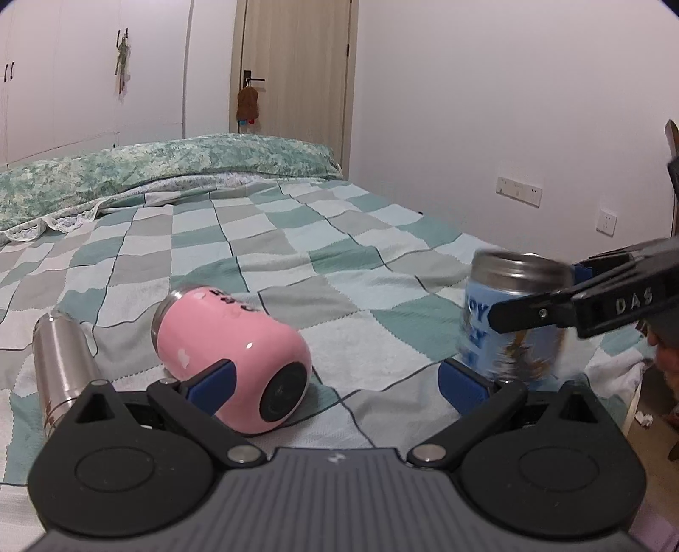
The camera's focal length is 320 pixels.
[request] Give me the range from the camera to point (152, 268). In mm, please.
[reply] 400 millimeters.
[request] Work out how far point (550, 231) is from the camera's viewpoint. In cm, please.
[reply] 117.0 centimeters.
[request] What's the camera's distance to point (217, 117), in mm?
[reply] 1691 millimeters.
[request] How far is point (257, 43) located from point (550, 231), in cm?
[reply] 200.3 centimeters.
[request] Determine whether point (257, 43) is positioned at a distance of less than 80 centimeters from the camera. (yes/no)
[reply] No.
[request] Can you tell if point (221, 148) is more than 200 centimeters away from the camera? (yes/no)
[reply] No.
